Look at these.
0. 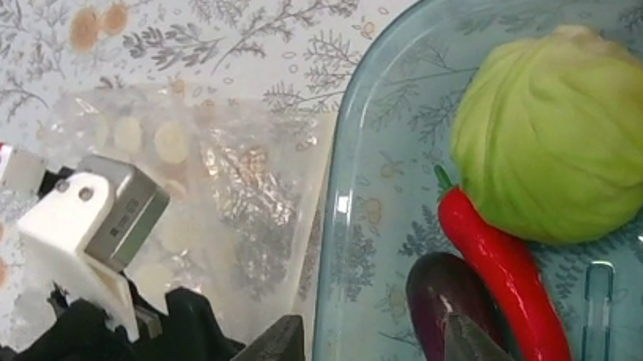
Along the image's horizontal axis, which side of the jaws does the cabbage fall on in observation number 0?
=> right
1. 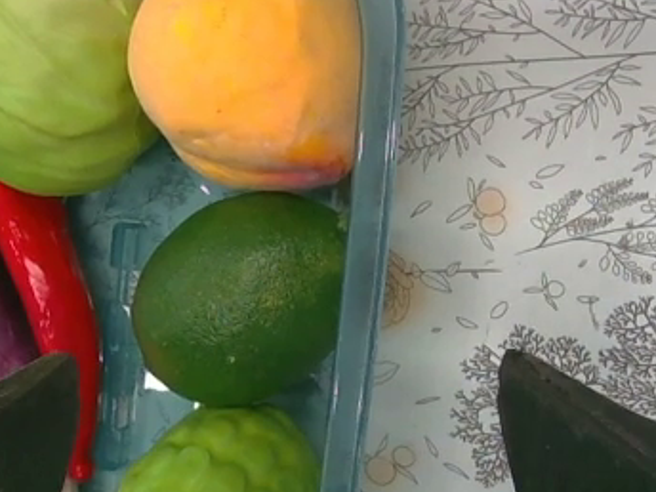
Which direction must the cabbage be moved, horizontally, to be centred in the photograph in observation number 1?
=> right
